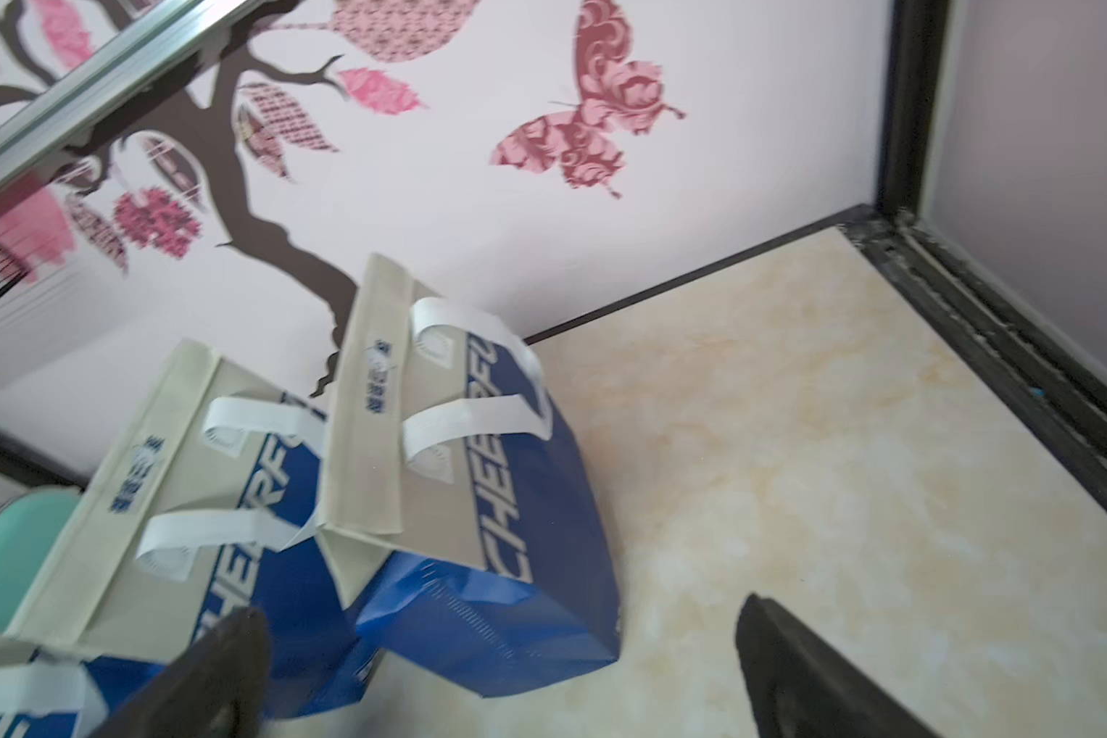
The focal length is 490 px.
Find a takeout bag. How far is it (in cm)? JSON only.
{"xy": [462, 536], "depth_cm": 24.6}
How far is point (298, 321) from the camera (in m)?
0.619
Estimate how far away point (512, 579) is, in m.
0.262
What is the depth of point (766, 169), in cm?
50.9
